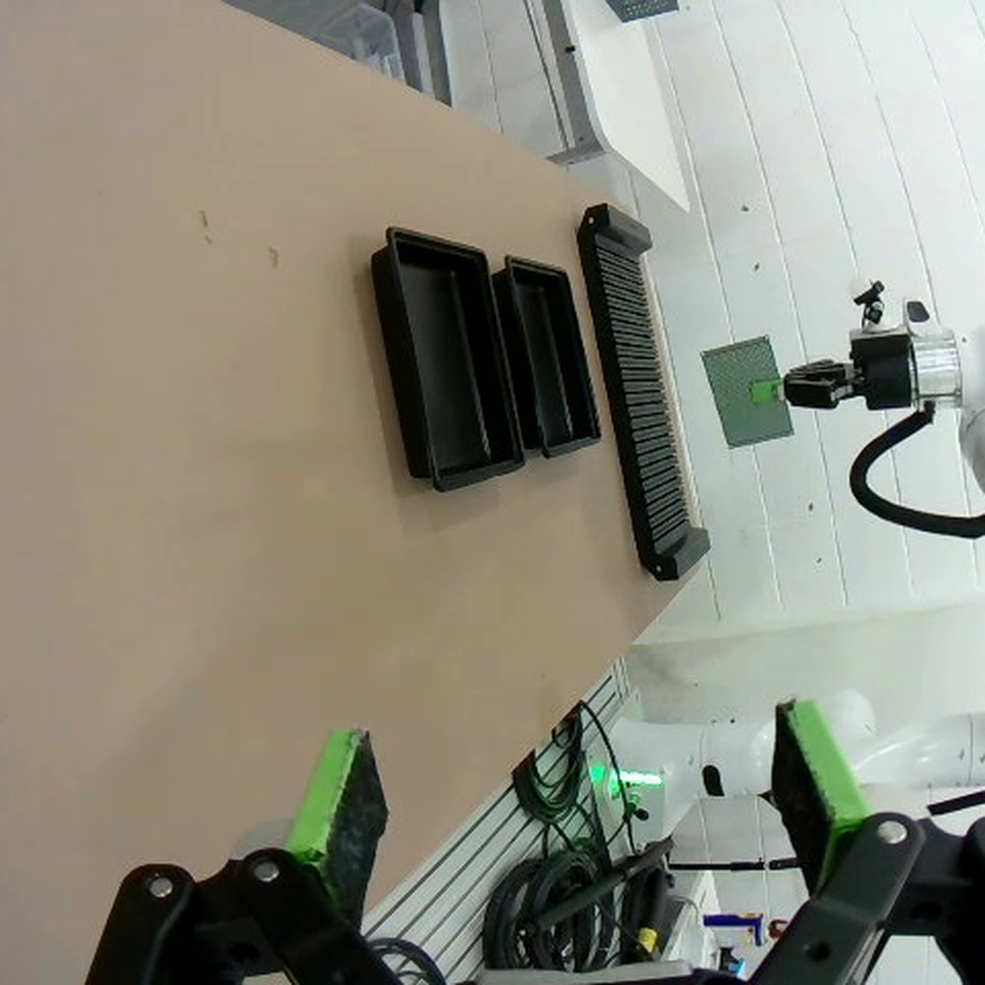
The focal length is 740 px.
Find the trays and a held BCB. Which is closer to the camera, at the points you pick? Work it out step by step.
Trays: pixel (446, 356), depth ≈ 57.9 cm
Held BCB: pixel (743, 392), depth ≈ 80.6 cm
Depths: 57.9 < 80.6
Closer: trays
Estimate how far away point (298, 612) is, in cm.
39.7
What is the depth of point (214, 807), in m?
0.31
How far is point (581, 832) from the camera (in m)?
0.96
